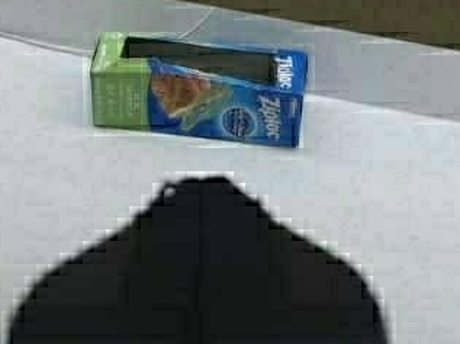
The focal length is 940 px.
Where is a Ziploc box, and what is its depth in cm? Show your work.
Pixel: (161, 84)
Endpoints: (91, 76), (303, 99)
Span in pixels = √((303 − 91)² + (99 − 76)²) = 213 px
Actual span ≈ 16.8 cm
Depth = focal length × actual span ÷ span in pixels = 940 × 16.8 ÷ 213 = 74.1 cm
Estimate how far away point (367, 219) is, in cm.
71.7
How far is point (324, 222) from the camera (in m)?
0.713
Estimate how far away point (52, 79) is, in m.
0.813
